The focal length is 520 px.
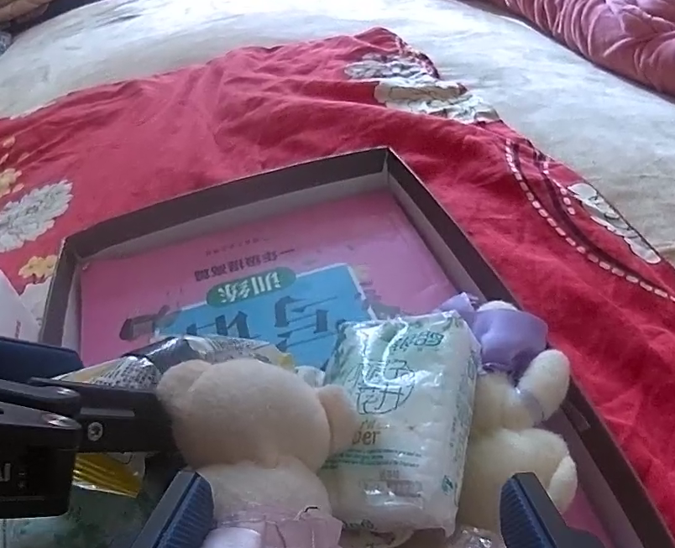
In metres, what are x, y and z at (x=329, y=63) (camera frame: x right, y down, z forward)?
(-0.011, -0.247, 0.573)

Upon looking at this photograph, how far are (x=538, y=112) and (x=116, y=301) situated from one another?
402 millimetres

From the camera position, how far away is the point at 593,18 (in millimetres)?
568

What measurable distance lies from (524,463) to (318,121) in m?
0.336

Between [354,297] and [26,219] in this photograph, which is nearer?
[354,297]

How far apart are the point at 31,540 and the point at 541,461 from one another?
0.176 m

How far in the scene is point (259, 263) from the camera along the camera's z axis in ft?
1.006

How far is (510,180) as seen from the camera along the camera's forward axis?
0.332m

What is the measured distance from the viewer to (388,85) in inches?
19.18

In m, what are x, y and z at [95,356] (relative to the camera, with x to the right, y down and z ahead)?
(-0.136, 0.042, 0.265)

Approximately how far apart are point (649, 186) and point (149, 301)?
361 mm

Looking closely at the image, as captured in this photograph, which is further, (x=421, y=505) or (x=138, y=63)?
(x=138, y=63)

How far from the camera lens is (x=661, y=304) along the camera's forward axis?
0.241 meters

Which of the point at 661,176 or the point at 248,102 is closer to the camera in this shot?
the point at 661,176

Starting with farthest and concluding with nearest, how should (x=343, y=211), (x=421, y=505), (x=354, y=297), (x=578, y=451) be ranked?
(x=343, y=211)
(x=354, y=297)
(x=578, y=451)
(x=421, y=505)

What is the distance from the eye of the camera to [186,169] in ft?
1.348

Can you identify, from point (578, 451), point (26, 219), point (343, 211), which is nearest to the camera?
point (578, 451)

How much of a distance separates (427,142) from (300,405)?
286mm

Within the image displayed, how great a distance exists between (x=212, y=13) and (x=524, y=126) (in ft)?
2.577

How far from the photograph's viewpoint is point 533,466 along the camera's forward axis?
15.4cm

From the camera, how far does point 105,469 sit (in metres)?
0.139

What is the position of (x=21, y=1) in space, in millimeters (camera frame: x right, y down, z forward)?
(-1128, -1022, 1425)

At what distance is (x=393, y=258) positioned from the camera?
11.73 inches
